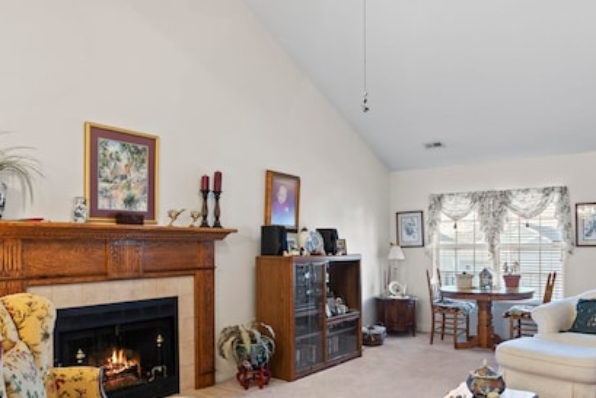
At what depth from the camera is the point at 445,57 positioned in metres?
4.81

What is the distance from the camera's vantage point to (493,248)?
622 cm

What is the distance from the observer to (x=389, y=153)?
678 cm

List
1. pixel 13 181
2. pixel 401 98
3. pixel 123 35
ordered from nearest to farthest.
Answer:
1. pixel 13 181
2. pixel 123 35
3. pixel 401 98

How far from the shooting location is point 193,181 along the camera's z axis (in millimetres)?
4409

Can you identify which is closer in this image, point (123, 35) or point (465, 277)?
point (123, 35)

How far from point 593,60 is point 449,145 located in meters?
2.07

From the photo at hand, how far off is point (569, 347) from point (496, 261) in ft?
8.78

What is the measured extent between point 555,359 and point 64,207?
3.84 m

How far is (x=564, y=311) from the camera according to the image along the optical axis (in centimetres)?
422

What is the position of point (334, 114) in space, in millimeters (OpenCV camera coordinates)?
(481, -1061, 6117)

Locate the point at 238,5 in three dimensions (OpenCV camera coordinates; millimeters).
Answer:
(-572, -1900, 4935)

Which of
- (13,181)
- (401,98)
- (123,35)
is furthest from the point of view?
(401,98)

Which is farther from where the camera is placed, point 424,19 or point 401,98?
point 401,98

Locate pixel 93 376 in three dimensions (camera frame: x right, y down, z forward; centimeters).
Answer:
(-114, 100, 266)

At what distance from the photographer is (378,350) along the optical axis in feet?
18.5

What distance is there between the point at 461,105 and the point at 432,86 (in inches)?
17.9

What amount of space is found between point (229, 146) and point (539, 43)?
307cm

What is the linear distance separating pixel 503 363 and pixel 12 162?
3.96 metres

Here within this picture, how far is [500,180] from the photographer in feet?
20.5

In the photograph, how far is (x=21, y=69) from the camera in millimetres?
3414

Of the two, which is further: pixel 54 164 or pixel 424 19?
pixel 424 19

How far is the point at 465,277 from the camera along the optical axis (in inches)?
233
